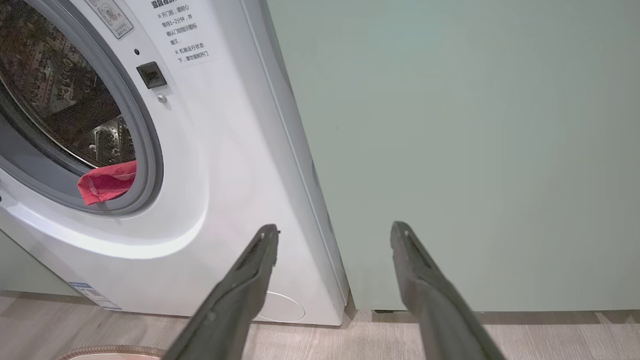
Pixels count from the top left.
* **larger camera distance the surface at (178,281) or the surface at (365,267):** surface at (178,281)
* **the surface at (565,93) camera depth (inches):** 8.0
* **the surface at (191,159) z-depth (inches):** 12.8
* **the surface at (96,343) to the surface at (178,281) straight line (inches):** 14.1
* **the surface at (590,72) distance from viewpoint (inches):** 7.5
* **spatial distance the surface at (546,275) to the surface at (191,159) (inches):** 17.9
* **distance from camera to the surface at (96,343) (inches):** 24.6
